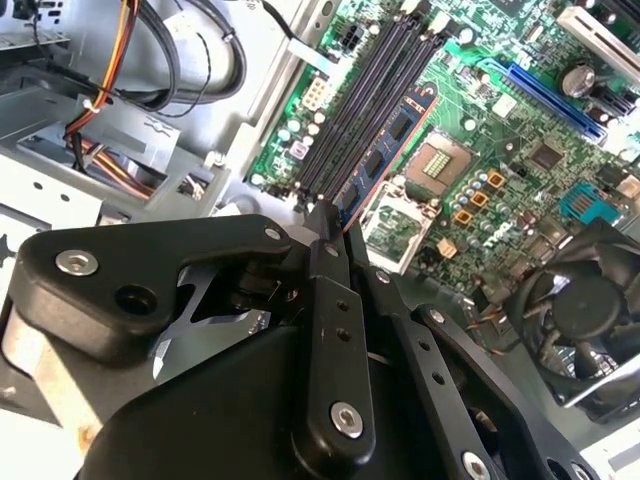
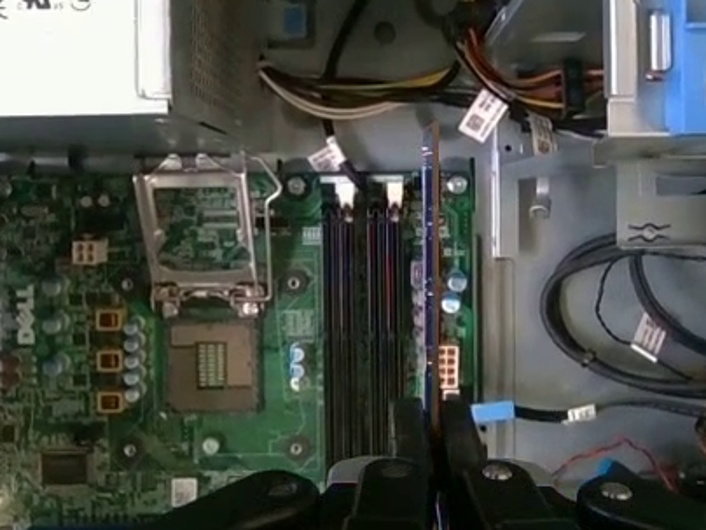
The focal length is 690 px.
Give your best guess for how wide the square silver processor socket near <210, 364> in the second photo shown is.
41 millimeters
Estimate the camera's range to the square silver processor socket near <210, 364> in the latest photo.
309 millimeters
